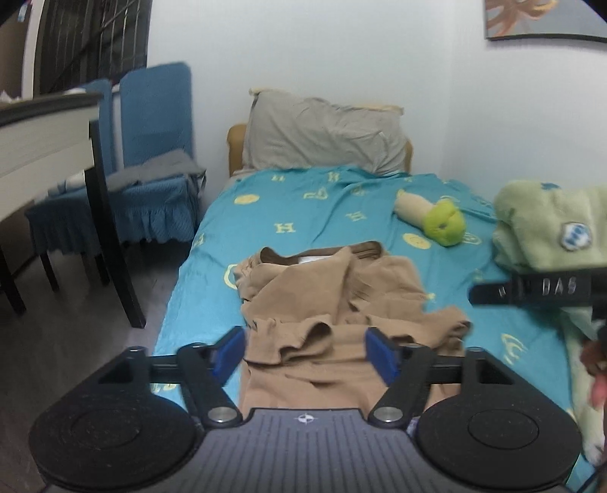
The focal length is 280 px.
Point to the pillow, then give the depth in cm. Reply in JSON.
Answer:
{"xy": [323, 133], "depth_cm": 103.1}

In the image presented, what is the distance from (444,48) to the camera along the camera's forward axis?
1.01 m

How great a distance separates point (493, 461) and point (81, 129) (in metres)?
0.80

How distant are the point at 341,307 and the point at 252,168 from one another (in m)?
0.89

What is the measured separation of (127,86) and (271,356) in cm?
141.2

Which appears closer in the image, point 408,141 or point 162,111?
point 162,111

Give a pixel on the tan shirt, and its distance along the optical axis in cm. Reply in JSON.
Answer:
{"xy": [334, 300], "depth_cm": 32.8}

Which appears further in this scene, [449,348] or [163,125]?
[163,125]

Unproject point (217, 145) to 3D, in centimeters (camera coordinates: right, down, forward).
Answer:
(-42.2, -54.9, 121.5)

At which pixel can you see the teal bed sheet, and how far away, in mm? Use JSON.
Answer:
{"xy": [304, 212], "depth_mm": 691}

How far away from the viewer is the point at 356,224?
0.64 meters

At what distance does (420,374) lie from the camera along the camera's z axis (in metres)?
0.08

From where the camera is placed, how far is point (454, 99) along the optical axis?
1.14 m

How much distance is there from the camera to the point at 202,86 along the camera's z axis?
3.496 feet

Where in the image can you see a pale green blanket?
[550, 228]

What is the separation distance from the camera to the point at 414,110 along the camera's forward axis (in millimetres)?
1195

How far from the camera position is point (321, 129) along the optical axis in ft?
3.38

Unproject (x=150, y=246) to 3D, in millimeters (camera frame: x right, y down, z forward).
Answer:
(-818, -77, 1315)

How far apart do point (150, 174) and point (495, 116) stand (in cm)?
144.8

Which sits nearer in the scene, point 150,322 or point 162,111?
point 150,322

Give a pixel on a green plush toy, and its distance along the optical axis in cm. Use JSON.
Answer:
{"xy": [444, 224], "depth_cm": 59.6}

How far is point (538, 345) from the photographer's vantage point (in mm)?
324
